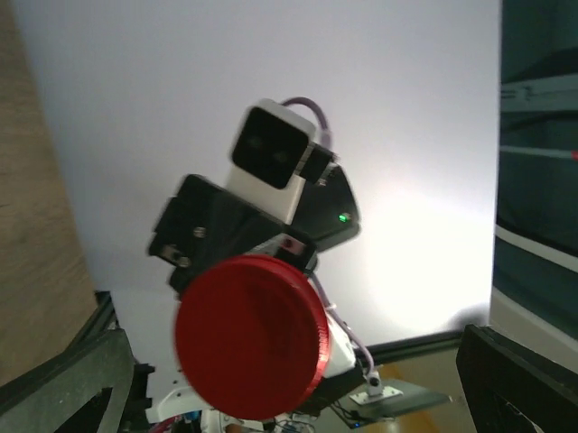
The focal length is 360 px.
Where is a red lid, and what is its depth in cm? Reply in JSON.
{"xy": [251, 329], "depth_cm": 13.4}
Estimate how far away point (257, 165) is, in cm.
22.1
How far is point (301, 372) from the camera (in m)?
0.129
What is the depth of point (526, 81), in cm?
255.1
